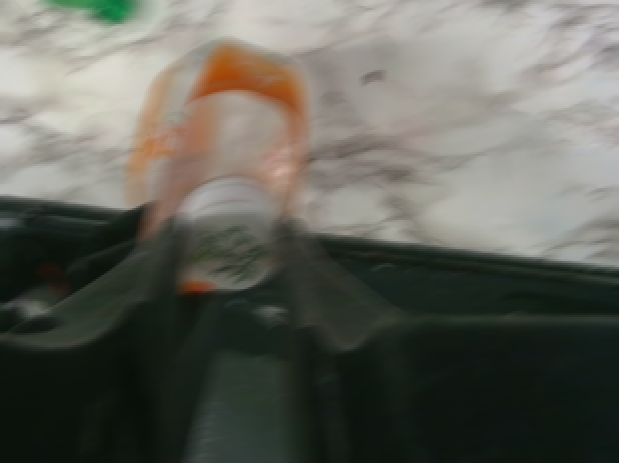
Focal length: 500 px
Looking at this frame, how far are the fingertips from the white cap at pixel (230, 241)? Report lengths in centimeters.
0.5 cm
